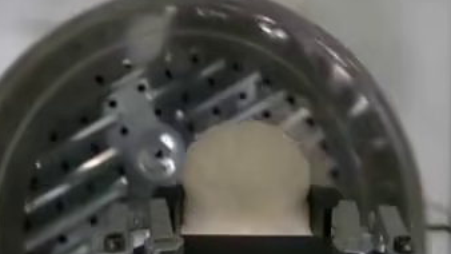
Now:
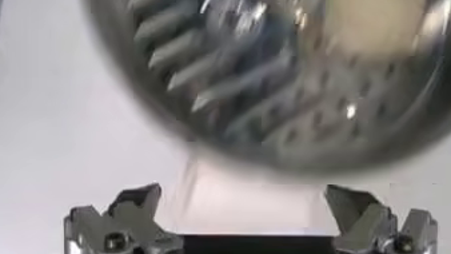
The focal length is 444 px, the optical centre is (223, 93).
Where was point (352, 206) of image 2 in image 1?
on the gripper
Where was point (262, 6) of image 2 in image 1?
hidden
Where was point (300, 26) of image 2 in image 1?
out of view
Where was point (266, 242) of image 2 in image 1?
on the gripper
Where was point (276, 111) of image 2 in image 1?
out of view
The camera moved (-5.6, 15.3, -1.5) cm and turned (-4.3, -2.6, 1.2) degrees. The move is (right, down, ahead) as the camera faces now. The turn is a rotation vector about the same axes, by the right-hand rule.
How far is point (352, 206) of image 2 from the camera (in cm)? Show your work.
Same point in image 1: it moves with the camera, so can't triangulate
Depth: about 19.6 cm
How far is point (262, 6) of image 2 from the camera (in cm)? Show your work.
Same point in image 1: hidden, so can't triangulate
Depth: about 35.4 cm
